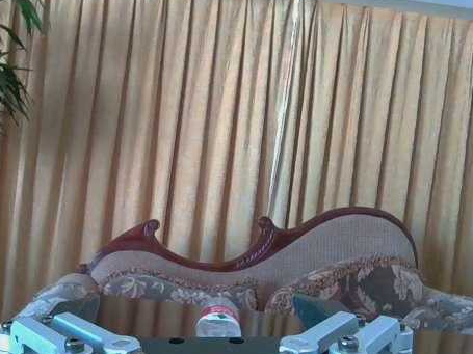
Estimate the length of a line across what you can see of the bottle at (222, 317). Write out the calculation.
Physical span ≈ 5.7 cm
Edges: (200, 317), (238, 317)
Span in pixels = 238 - 200 = 38 px
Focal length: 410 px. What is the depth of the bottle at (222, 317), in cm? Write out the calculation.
Distance from the camera = focal length × physical span / span in pixels = 410 × 5.7 / 38 = 61.5 cm
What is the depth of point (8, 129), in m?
2.513
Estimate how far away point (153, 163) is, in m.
2.563
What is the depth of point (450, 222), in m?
2.632
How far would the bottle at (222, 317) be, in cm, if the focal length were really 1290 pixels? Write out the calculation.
Distance from the camera = focal length × physical span / span in pixels = 1290 × 5.7 / 38 = 193.5 cm
